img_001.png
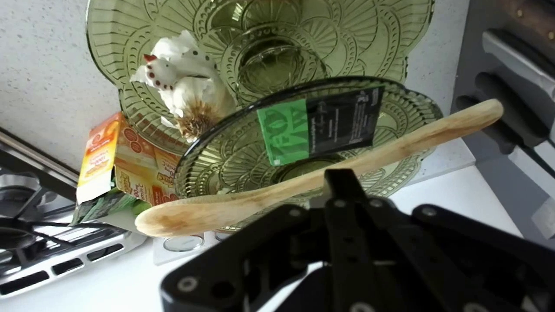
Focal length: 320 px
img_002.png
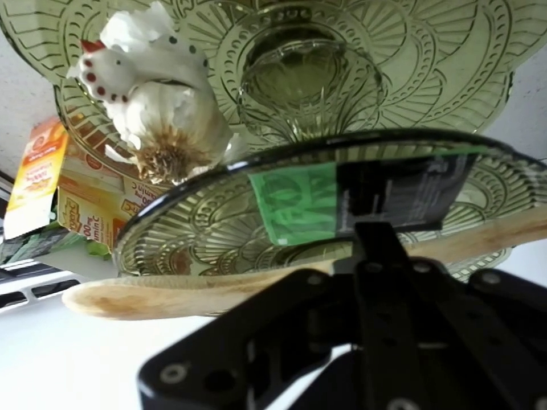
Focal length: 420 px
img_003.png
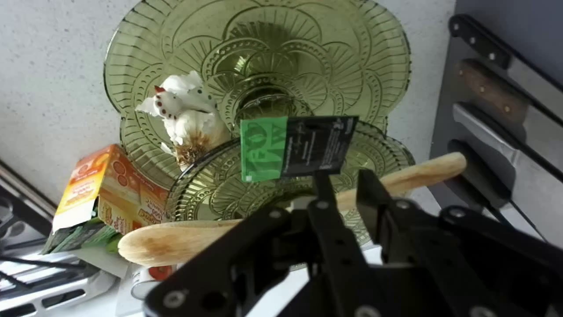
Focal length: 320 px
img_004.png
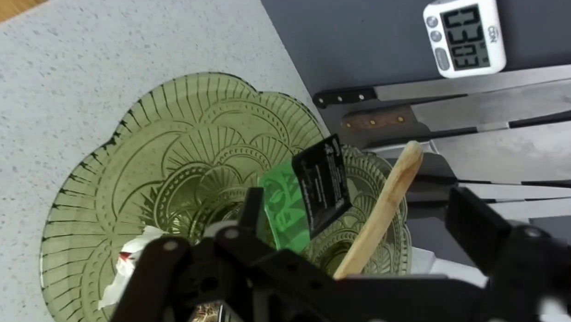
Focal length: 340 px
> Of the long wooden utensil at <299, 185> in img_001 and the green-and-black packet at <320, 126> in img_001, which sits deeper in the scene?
the long wooden utensil
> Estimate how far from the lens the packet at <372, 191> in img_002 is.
15 cm
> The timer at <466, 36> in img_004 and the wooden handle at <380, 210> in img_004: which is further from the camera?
the timer
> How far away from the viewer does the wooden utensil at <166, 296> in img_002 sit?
21 cm
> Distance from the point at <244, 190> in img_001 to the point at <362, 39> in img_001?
19 cm
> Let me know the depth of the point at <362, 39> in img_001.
31 cm
